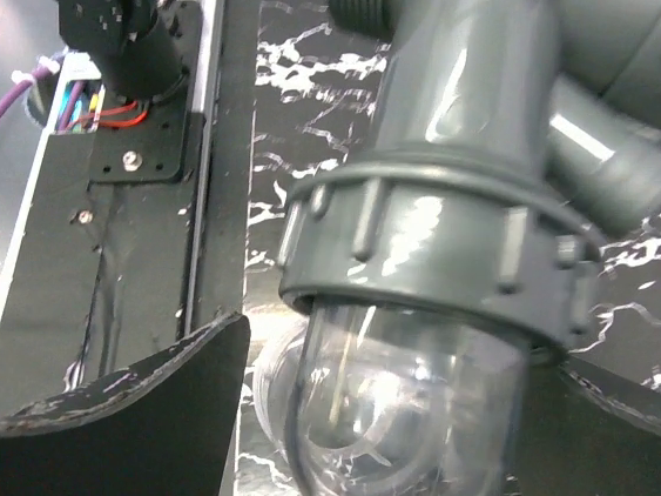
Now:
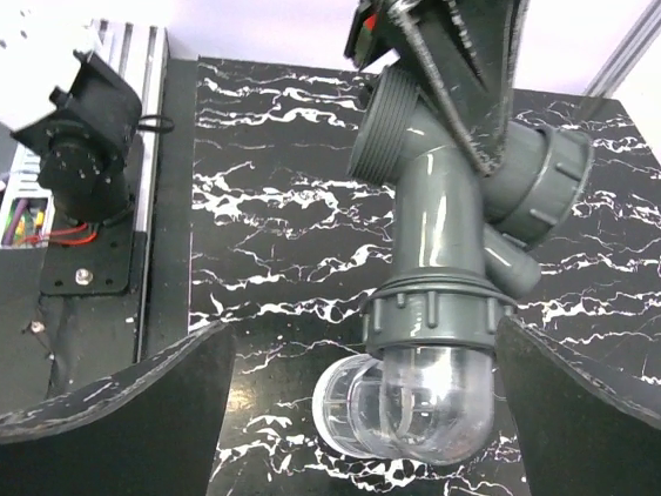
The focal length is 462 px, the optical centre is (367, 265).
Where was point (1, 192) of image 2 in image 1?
[56, 74]
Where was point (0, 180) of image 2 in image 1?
[54, 60]
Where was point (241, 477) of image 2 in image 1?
hidden
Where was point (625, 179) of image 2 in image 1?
out of view
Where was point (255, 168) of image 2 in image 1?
[331, 32]
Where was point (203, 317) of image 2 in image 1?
[265, 209]
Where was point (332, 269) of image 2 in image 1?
hidden
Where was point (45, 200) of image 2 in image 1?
[100, 81]
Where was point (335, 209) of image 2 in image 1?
hidden
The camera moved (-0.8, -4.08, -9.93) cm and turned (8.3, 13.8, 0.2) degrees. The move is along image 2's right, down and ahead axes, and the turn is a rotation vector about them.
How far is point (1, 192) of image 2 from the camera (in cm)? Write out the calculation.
Match in image 1: (56, 74)
Lens distortion: small
Corrected for the turn = (56, 74) rotated by (-8.3, -13.8, -0.2) degrees = (-117, 117)
Parallax in x = -117 - 1 = -118 px
Pixels from centre = -117 - 367 = -484 px
Depth = (focal length · move right - pixels from centre · move ahead) / parallax = (462 · (-0.8) - (-484) · (-9.93)) / (-118) = (-369.6 - 4806.12) / (-118) = -5175.72 / (-118) = 43.9 cm
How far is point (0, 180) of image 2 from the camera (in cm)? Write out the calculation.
Match in image 1: (54, 60)
Lens distortion: small
Corrected for the turn = (54, 60) rotated by (-8.3, -13.8, -0.2) degrees = (-117, 102)
Parallax in x = -117 - 0 = -117 px
Pixels from centre = -117 - 367 = -484 px
Depth = (focal length · move right - pixels from centre · move ahead) / parallax = (462 · (-0.8) - (-484) · (-9.93)) / (-117) = (-369.6 - 4806.12) / (-117) = -5175.72 / (-117) = 44.2 cm
